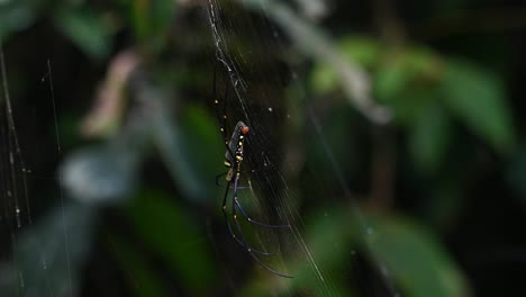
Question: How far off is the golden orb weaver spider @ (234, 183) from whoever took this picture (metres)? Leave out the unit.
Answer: 0.735

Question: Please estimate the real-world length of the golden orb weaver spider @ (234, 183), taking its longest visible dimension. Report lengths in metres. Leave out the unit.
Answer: 0.130

